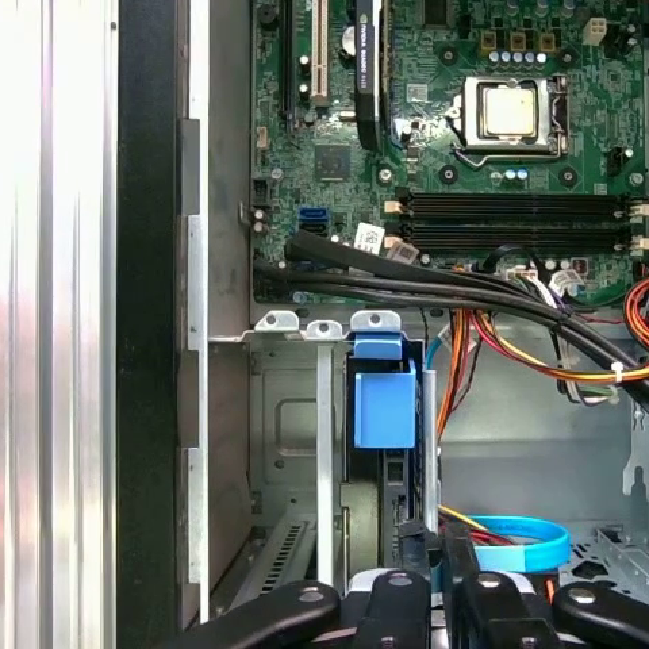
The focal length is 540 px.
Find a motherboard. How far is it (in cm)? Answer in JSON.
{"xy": [437, 134], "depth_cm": 32.9}
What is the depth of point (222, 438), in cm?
27.0
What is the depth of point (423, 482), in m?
0.197
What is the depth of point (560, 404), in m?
0.347
